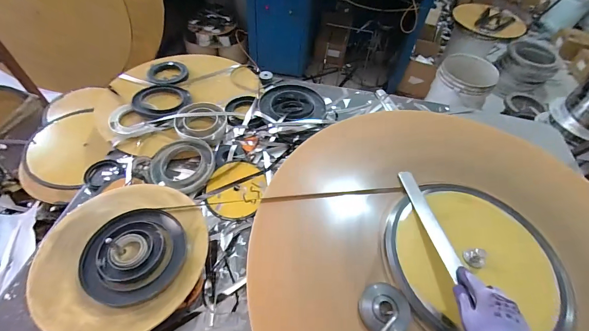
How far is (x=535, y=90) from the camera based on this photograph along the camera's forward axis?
7.083 feet

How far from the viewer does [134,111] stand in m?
0.796

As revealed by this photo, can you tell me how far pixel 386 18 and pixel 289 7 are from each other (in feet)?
2.153

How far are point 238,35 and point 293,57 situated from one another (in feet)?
1.388

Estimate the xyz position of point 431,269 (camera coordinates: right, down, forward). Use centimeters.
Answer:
(24.8, 18.8, 52.7)

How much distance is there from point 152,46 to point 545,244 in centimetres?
207.2

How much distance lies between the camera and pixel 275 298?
1.622ft

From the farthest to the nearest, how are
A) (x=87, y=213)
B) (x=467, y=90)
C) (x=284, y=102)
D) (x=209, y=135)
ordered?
(x=467, y=90) > (x=284, y=102) > (x=209, y=135) > (x=87, y=213)

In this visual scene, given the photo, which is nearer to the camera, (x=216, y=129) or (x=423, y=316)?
(x=423, y=316)

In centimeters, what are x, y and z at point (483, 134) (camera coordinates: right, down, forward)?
(46.5, -7.5, 71.7)

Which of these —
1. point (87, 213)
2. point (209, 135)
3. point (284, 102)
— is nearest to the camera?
point (87, 213)

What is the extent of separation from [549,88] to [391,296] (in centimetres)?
252.4

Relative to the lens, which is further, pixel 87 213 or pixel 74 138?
pixel 74 138

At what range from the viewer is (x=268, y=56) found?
2.067 meters

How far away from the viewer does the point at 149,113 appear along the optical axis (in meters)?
0.793

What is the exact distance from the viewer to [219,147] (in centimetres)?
72.3

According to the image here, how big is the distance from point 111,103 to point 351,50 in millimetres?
1779

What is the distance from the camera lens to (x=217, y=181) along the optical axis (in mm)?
679

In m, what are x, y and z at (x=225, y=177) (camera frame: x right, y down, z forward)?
(-0.163, 0.028, 0.686)

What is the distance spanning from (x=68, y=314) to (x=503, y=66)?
2.803 m

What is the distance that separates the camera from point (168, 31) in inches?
82.31

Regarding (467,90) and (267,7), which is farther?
(267,7)

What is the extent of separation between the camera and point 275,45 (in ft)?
6.751
